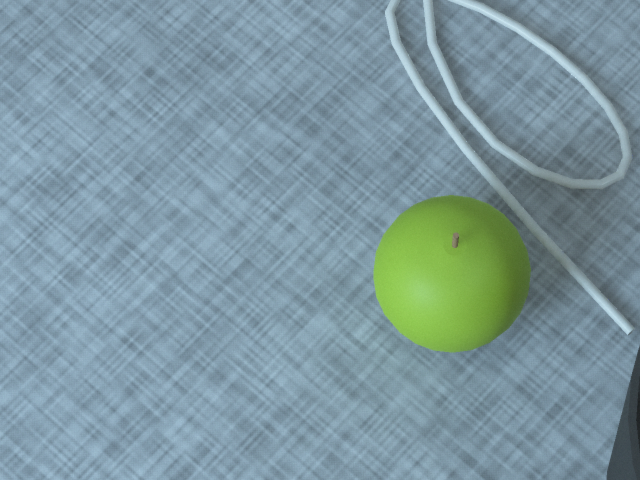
Operator: In this picture, how far from the camera is the point at column 473, row 151? Answer in a sentence.
Robot: It's roughly 100.0 cm from the lens.
Operator: camera to the point at column 430, row 256 distance pls
Tell me briefly.
Robot: Roughly 92.1 cm from the viewpoint.
Operator: is the point at column 609, row 109 closer than 50 cm to the camera
Robot: No.
Operator: Find the real distance, not the image one, between the point at column 609, row 109 and the point at column 543, row 253. Tell me briefly.
Robot: Approximately 7.5 cm.
Operator: At what distance from the camera does the point at column 152, row 75 appear? Tell me briefly.
Robot: Around 102.2 cm.
Operator: I'm checking: the point at column 406, row 136 further than 40 cm from the camera?
Robot: Yes.
Operator: Please estimate how far the point at column 152, row 75 lies from the point at column 430, row 256. Tell me briefly.
Robot: approx 17.7 cm
Operator: Report the point-to-point distance between the point at column 406, row 136 and the point at column 473, row 151. Tell me briefly.
Robot: Best guess: 3.1 cm.
